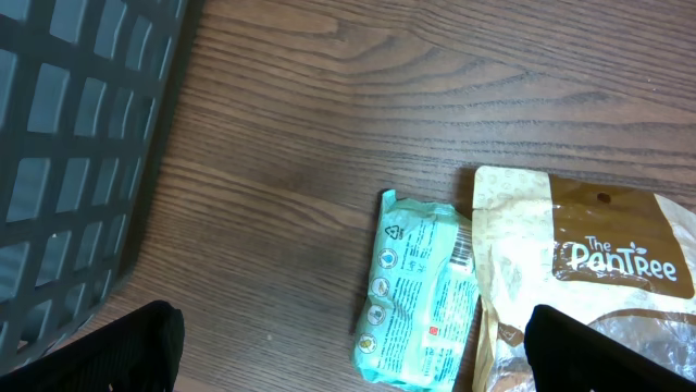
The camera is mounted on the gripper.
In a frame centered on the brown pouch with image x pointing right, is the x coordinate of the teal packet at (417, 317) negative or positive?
negative

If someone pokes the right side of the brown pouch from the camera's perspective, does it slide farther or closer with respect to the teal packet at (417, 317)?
closer

